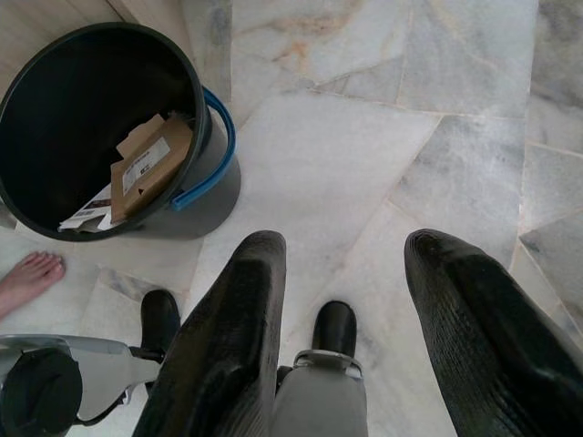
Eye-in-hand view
From the camera's point of view, is the blue handle at 230,140 more than 30 inches away? Answer: no
For the log: distance between the spot at pixel 455,114 and the blue handle at 230,140? Answer: 16.7 inches
Find the depth of the spot at pixel 166,114. Answer: 26.2 inches
Tell me how far into the scene the spot at pixel 530,277 sits, measured from the camera. Answer: 24.2 inches
I want to know how far the spot at pixel 447,113 is from the camera. Answer: 26.6 inches
Give the depth of the spot at pixel 455,114 relative to the camera. Answer: 26.6 inches
Along the viewing direction, how far away is the spot at pixel 556,175? Answer: 25.0 inches
How far back from the lens is the spot at pixel 425,87? Answer: 27.1 inches
